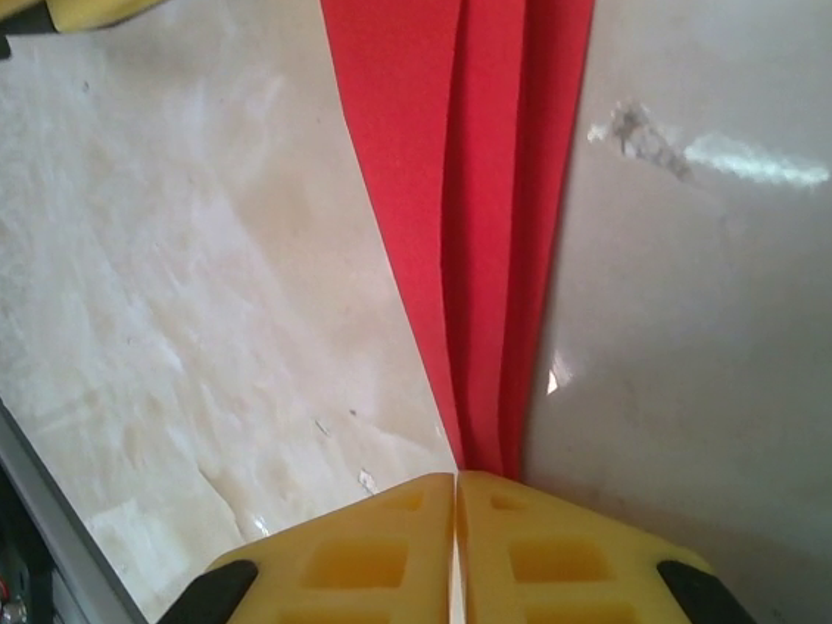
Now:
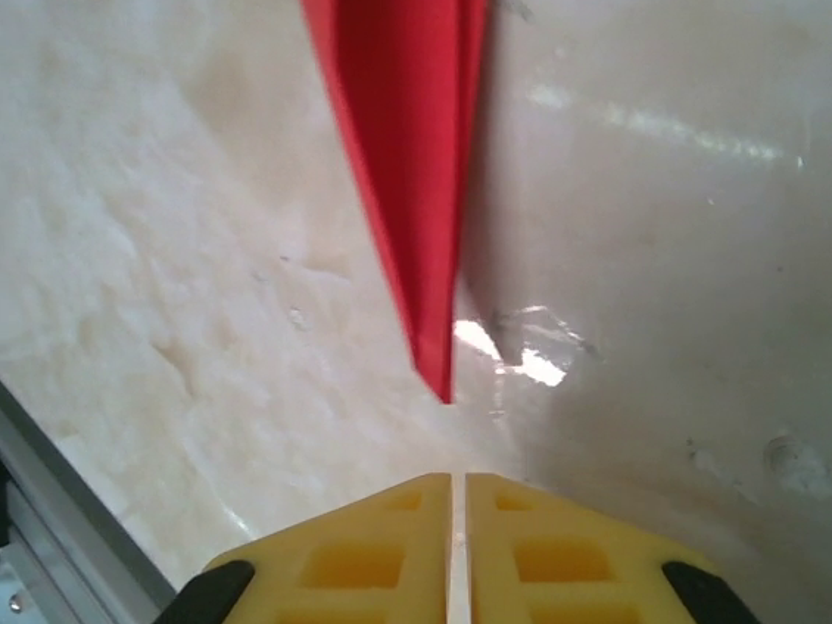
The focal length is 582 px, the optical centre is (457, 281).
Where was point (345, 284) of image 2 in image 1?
[426, 455]
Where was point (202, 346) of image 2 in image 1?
[255, 486]
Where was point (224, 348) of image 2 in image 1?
[280, 493]
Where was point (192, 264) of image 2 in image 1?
[244, 395]
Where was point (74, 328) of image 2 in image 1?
[120, 435]
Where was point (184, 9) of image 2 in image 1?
[238, 121]
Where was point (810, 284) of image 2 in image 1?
out of view
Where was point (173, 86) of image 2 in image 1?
[225, 201]
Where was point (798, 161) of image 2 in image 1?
out of view
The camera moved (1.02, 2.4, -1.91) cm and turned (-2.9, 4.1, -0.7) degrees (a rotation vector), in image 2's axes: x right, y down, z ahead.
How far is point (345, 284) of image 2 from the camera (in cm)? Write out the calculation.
Same point in image 1: (426, 455)
Lens distortion: small
With the camera's turn undone = (426, 455) rotated by (2.9, -4.1, 0.7) degrees = (383, 424)
Shift in y = 424 - 284 = 140 px
Pixels from centre = 424 - 281 = 143 px
Depth = (focal length · move down - pixels from centre · move ahead) / shift = (582 · 2.4 - 143 · (-1.91)) / 140 = (1396.8 - (-273.13)) / 140 = 1669.93 / 140 = 11.9 cm
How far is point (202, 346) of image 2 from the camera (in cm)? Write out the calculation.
Same point in image 1: (255, 486)
Lens distortion: small
With the camera's turn undone = (255, 486) rotated by (2.9, -4.1, 0.7) degrees = (208, 456)
Shift in y = 456 - 346 = 110 px
Pixels from centre = 456 - 281 = 175 px
Depth = (focal length · move down - pixels from centre · move ahead) / shift = (582 · 2.4 - 175 · (-1.91)) / 110 = (1396.8 - (-334.25)) / 110 = 1731.05 / 110 = 15.7 cm
